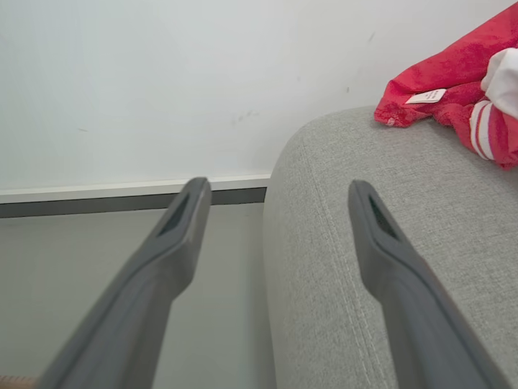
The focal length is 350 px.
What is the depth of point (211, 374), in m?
0.480
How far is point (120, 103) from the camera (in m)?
0.599
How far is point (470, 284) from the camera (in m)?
0.198
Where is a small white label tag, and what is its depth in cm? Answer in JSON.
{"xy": [429, 96], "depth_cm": 32.2}
